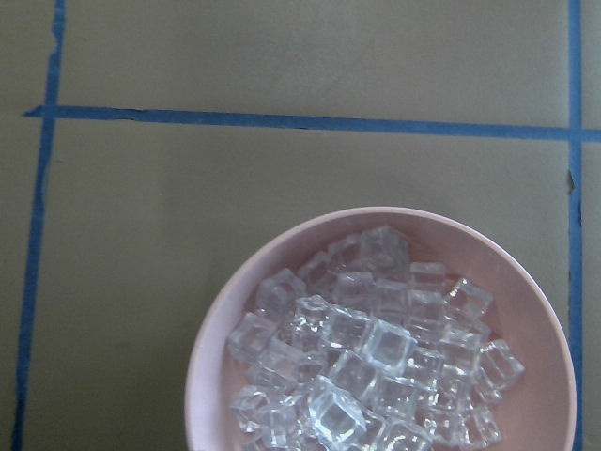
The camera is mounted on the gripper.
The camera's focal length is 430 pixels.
I'm curious how long the ice at 251,335 is. Report lengths in meters.
roughly 0.030 m
Set the gripper width for the ice at 251,335: how wide is it? Report lengths in meters.
roughly 0.021 m
